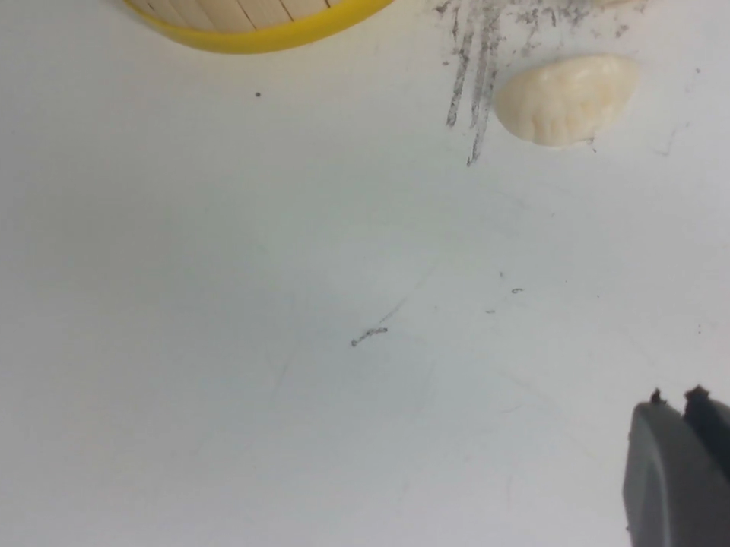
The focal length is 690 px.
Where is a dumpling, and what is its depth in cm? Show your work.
Pixel: (565, 99)
Opposite edges: (496, 116), (635, 87)
Size in pixels = sqrt((635 - 496)^2 + (116 - 87)^2) = 142 px
True size: about 5.3 cm
Depth = focal length * true size / size in pixels = 690 * 5.3 / 142 = 25.8 cm
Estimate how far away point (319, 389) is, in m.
0.27
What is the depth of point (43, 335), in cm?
32.0
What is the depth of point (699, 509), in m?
0.08
